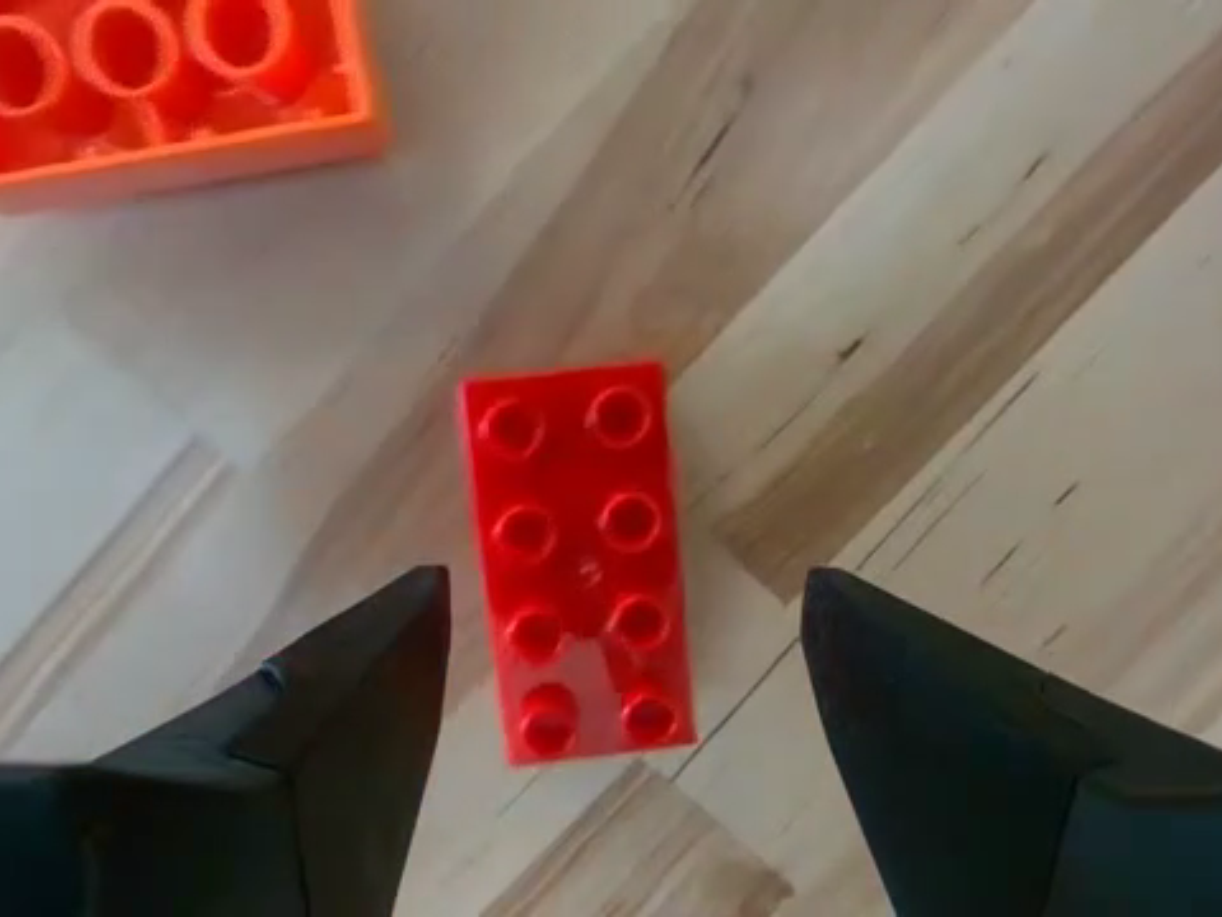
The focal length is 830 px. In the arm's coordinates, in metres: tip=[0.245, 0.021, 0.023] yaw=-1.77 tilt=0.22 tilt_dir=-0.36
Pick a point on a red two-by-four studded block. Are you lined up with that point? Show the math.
Red two-by-four studded block: pixel (568, 449)
Going straight down, the gripper lands at: (628, 574)
Gap right in the picture ≈ -0.009 m
Gap up in the picture ≈ 0.020 m
Picture right, in the arm's axes = (cos(yaw), sin(yaw)) = (cos(-1.77), sin(-1.77)) = (-0.198, -0.980)
Picture up, in the arm's axes = (-sin(yaw), cos(yaw)) = (0.980, -0.198)
Move = gap right · picture right + gap up · picture up = -0.009 · (-0.198, -0.980) + 0.020 · (0.980, -0.198) = (0.021, 0.005) m
New position = tip + move = (0.245, 0.021) + (0.021, 0.005) = (0.266, 0.026) m
Length of the move = √(0.021² + 0.005²) = 0.022 m
Lined up (within 0.02 m)? 0.022 ≥ 0.02, so no
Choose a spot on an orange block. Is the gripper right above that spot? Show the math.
Orange block: pixel (77, 100)
Going straight down, the gripper lands at: (628, 574)
Gap right in the picture ≈ -0.078 m
Gap up in the picture ≈ 0.070 m
Picture right, in the arm's axes = (cos(yaw), sin(yaw)) = (cos(-1.77), sin(-1.77)) = (-0.198, -0.980)
Picture up, in the arm's axes = (-sin(yaw), cos(yaw)) = (0.980, -0.198)
Move = gap right · picture right + gap up · picture up = -0.078 · (-0.198, -0.980) + 0.070 · (0.980, -0.198) = (0.084, 0.063) m
New position = tip + move = (0.245, 0.021) + (0.084, 0.063) = (0.329, 0.084) m
Length of the move = √(0.084² + 0.063²) = 0.105 m
Lined up (within 0.02 m)? 0.105 ≥ 0.02, so no
